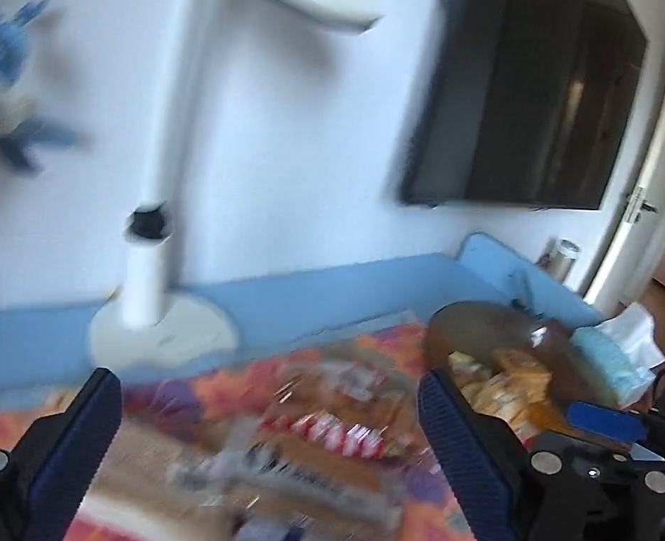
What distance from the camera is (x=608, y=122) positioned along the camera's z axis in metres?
0.877

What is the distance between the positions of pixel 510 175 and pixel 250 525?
64.0 centimetres

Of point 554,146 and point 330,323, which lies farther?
point 554,146

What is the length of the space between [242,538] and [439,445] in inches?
8.35

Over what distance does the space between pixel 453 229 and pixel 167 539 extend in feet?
2.507

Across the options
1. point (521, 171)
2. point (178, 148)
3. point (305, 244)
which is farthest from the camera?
point (521, 171)

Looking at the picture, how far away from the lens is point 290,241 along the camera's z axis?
609 mm

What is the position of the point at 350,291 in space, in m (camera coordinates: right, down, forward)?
(0.027, 0.031, 0.645)

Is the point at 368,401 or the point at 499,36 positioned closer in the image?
the point at 368,401

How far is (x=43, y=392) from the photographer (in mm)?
313

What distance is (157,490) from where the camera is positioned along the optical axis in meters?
0.239

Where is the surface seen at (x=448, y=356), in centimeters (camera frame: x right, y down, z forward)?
(12.8, 9.3, 46.2)

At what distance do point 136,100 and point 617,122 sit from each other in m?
1.112

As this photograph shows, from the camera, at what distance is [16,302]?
1.300 ft

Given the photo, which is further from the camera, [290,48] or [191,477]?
[290,48]

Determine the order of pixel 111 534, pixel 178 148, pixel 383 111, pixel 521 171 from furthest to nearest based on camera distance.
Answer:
pixel 521 171 → pixel 383 111 → pixel 178 148 → pixel 111 534

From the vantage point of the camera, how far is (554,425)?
432mm

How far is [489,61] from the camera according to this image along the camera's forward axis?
502mm

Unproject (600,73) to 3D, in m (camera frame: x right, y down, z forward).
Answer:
(0.587, -0.402, 0.736)

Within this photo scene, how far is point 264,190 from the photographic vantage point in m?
0.535

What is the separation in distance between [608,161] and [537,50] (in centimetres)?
62.9

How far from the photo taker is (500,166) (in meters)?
0.646

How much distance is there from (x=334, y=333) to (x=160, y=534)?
345mm
